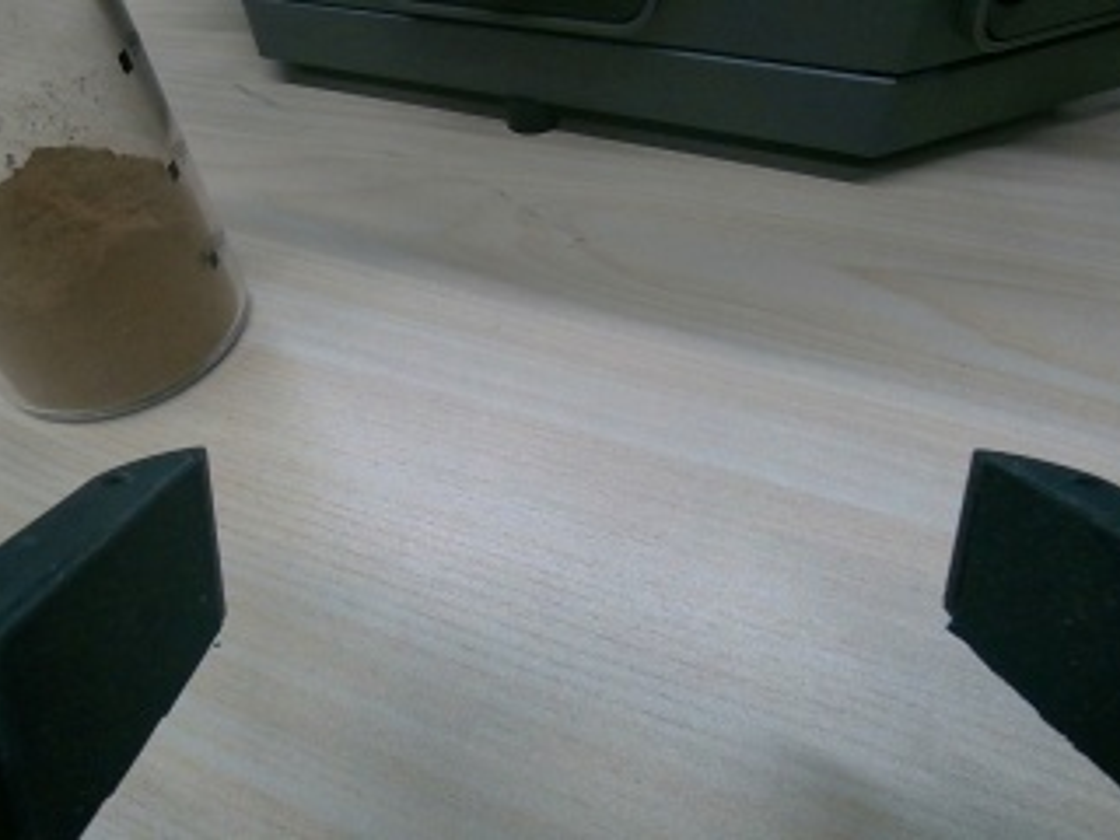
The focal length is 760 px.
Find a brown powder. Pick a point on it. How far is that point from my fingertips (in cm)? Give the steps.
Where the fingertips would meet: at (573, 464), depth ≈ 11.2 cm
Brown powder: at (89, 292), depth ≈ 19.2 cm
Ahead = object depth - fingertip depth = 19.2 - 11.2 = 8.0 cm
Right of the fingertips ≈ -11.7 cm
Down from the fingertips ≈ -3.9 cm
Total distance = √(ahead² + right² + down²) = √(8.0² + (-11.7)² + (-3.9)²) = 14.7 cm
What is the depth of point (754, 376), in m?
0.213
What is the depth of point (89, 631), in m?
0.066
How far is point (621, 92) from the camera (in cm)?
29.8
